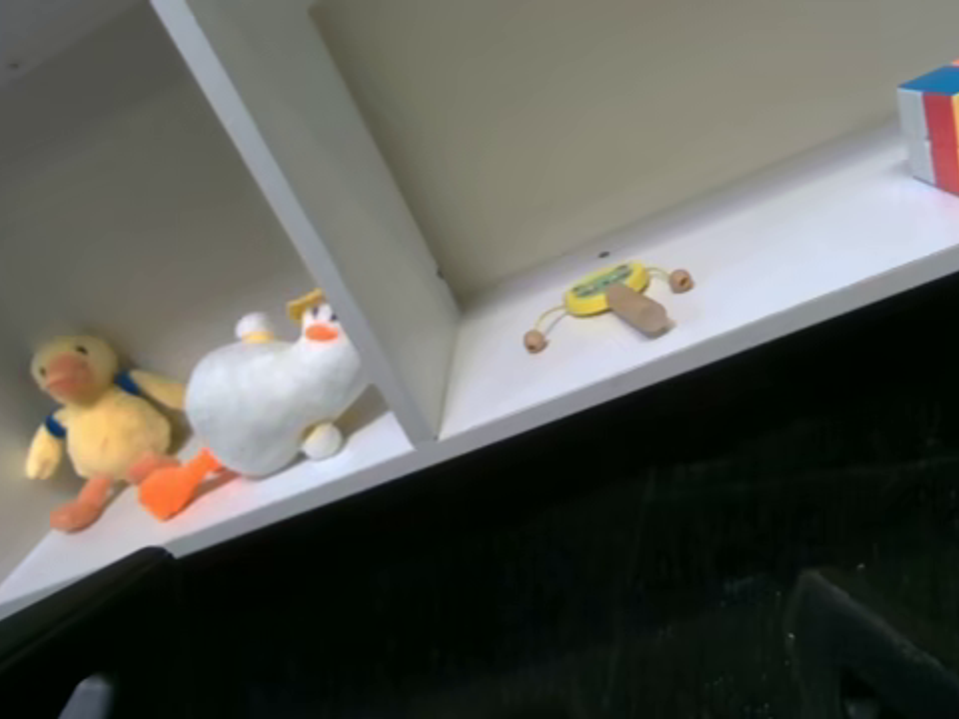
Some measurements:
How far across, left or right, is the wooden handle seen at <638, 308> from the jaws?
6 centimeters to the right
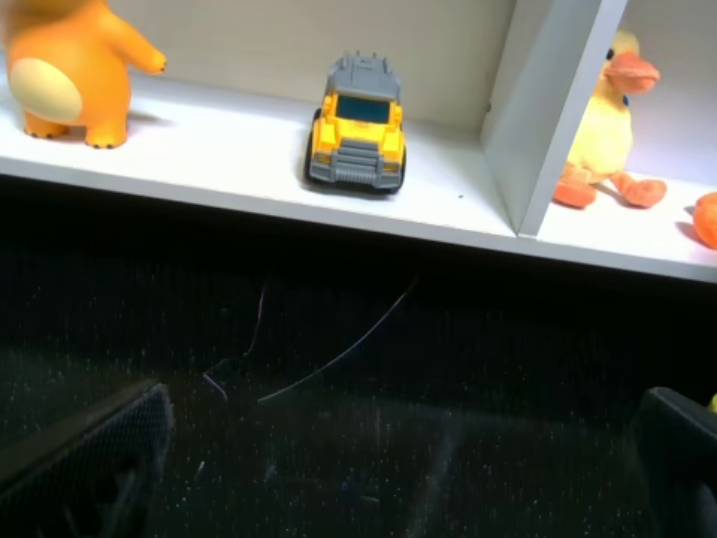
How far across, left or right, is the yellow truck seen at <356, 156> from the jaws?
2 centimeters to the left
